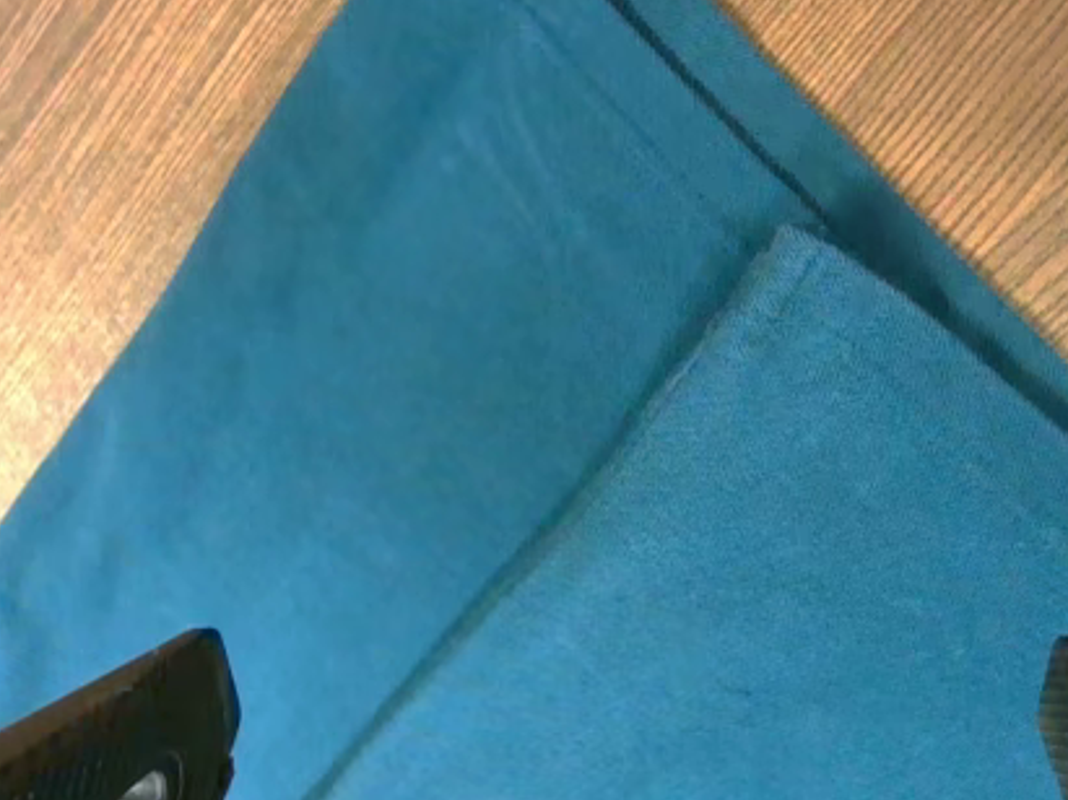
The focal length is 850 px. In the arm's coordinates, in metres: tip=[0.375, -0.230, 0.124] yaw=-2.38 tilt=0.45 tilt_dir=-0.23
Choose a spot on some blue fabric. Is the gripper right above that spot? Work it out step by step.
Blue fabric: pixel (536, 162)
Going straight down, the gripper lands at: (789, 473)
Error right in the image: about -0.071 m
Error up in the image: about 0.085 m
Image right, in the arm's axes = (cos(yaw), sin(yaw)) = (cos(-2.38), sin(-2.38)) = (-0.724, -0.690)
Image up, in the arm's axes = (-sin(yaw), cos(yaw)) = (0.690, -0.724)
Move = error right * image right + error up * image up = -0.071 * (-0.724, -0.690) + 0.085 * (0.690, -0.724) = (0.110, -0.013) m
Goal = tip + move = (0.375, -0.230) + (0.110, -0.013) = (0.485, -0.243) m
Length of the move = sqrt(0.110^2 + (-0.013)^2) = 0.111 m
Lined up (within 0.02 m)? 0.111 >= 0.02, so no
